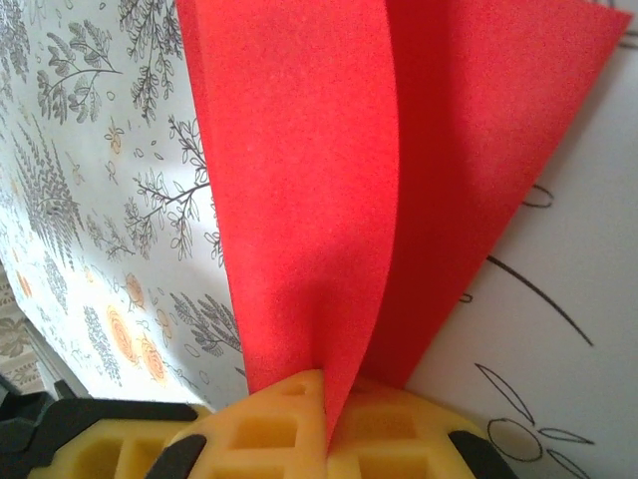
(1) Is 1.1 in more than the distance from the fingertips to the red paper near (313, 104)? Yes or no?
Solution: no
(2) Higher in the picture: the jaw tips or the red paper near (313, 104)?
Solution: the red paper near (313, 104)
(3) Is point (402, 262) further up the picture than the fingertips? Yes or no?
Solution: yes
